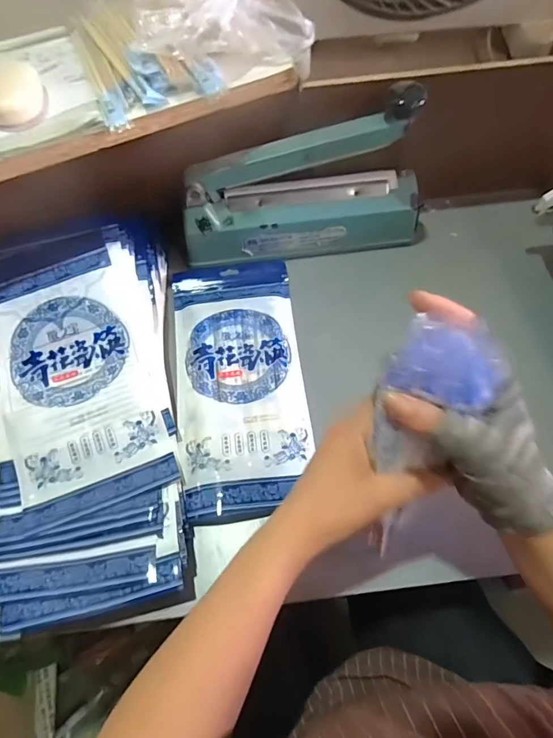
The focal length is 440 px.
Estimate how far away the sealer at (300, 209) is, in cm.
53.6
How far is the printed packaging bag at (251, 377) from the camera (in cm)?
49.9
